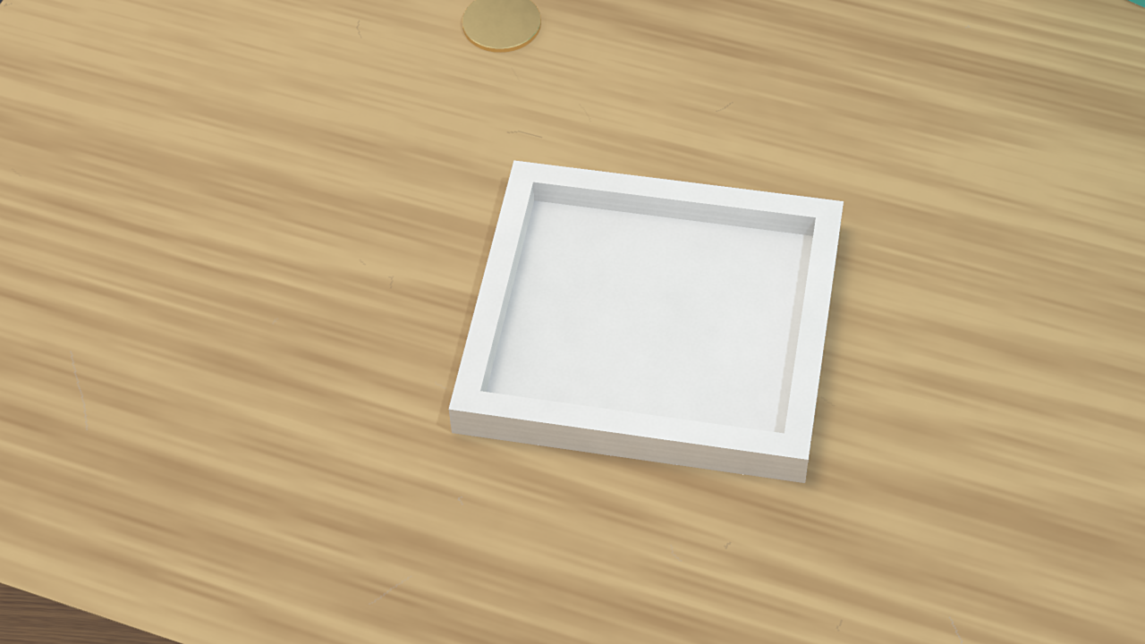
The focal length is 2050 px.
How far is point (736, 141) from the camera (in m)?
0.586
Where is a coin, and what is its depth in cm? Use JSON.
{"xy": [501, 24], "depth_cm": 61.3}
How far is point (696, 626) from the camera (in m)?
0.495
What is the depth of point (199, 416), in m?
0.535
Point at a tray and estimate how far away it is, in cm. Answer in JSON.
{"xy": [651, 321], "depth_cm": 54.5}
